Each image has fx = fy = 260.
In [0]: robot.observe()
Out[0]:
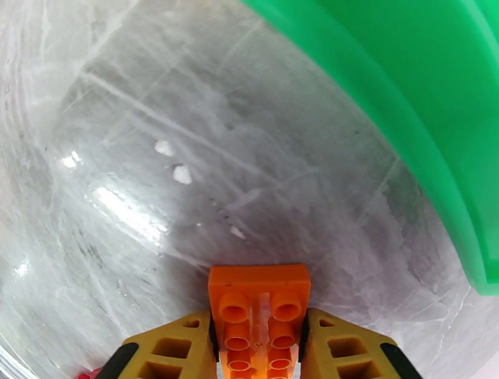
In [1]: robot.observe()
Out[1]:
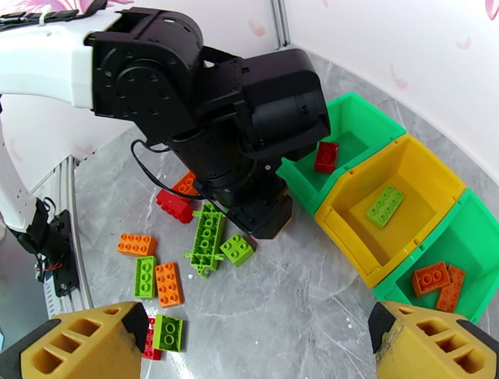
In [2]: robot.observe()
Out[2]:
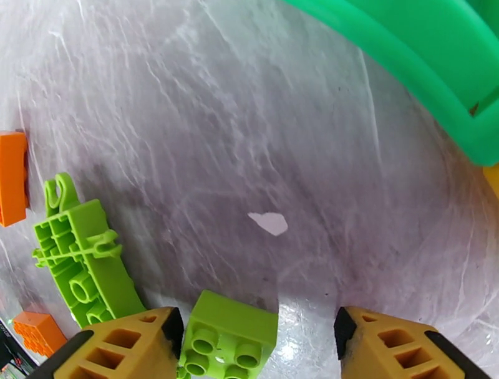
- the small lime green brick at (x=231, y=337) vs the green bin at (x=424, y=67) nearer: the green bin
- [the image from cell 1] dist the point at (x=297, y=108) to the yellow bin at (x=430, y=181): 11 inches
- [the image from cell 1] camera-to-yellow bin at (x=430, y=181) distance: 12 inches
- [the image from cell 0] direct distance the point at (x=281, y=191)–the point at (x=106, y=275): 3 inches
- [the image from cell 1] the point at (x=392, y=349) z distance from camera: 3 inches
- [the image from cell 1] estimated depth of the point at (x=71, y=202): 19 inches
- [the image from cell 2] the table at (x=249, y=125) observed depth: 3 inches
